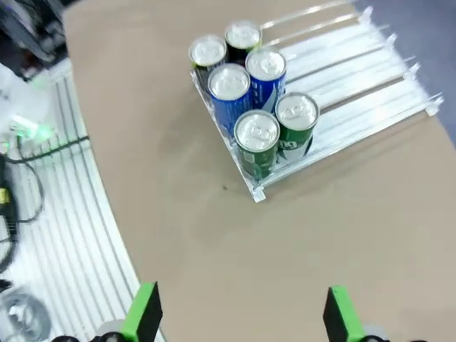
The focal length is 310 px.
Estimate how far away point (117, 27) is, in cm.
56.2
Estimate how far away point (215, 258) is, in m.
0.465
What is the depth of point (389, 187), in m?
0.459
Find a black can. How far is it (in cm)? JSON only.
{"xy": [243, 34], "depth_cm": 38.7}
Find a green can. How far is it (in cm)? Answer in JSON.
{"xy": [296, 111], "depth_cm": 34.4}
